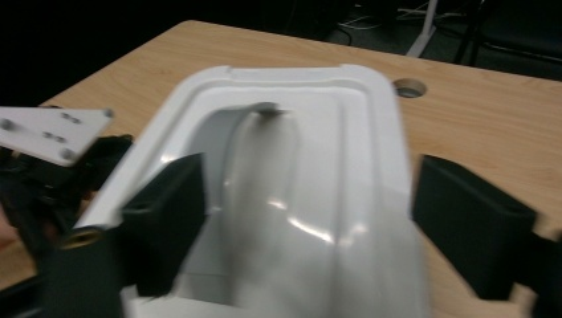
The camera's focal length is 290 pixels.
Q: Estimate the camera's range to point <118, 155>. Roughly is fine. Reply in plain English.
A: Point <118, 155> sits 27 centimeters from the camera.
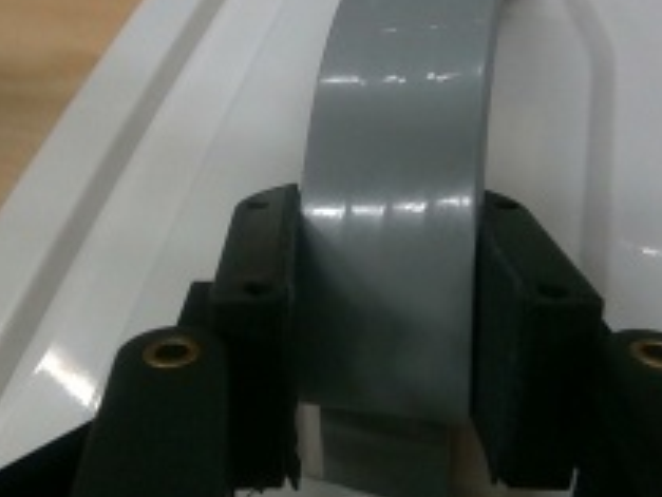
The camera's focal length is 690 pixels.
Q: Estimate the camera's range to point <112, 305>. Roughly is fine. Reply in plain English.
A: Point <112, 305> sits 14 centimeters from the camera.
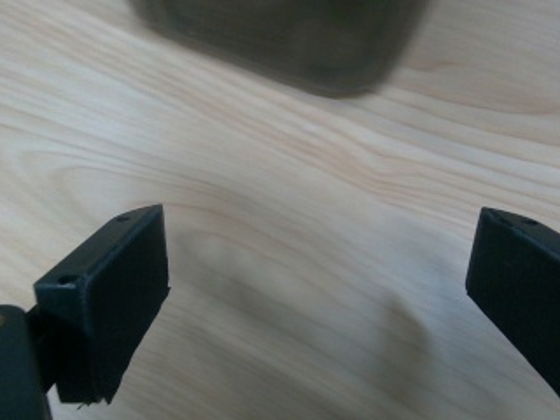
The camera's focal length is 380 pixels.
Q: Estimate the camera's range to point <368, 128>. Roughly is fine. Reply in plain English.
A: Point <368, 128> sits 15 centimeters from the camera.
